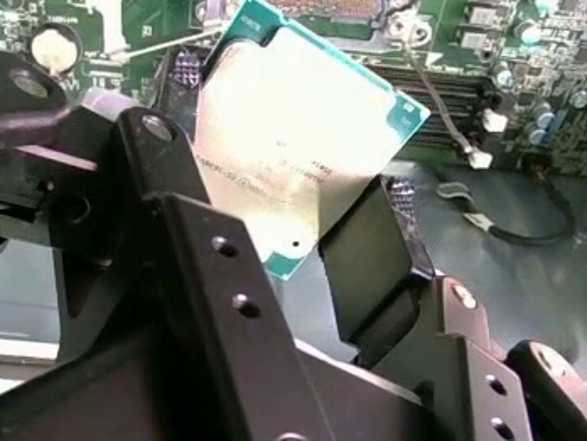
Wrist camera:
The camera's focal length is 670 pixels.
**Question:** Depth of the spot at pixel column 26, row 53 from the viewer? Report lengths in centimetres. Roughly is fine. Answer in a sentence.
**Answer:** The spot at pixel column 26, row 53 is at a depth of 30 cm.

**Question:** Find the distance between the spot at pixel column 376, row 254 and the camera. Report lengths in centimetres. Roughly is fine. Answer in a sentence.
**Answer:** The z-distance from the camera to the spot at pixel column 376, row 254 is 15 cm.

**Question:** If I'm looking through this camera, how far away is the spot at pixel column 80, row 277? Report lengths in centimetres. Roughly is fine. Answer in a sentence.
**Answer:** The range from the camera to the spot at pixel column 80, row 277 is 12 cm.

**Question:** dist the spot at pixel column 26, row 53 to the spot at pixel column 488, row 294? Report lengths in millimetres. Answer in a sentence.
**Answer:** The straight-line distance between the spot at pixel column 26, row 53 and the spot at pixel column 488, row 294 is 230 mm.

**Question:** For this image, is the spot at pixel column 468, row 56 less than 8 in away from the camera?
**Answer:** no

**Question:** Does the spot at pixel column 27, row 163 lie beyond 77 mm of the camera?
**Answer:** yes

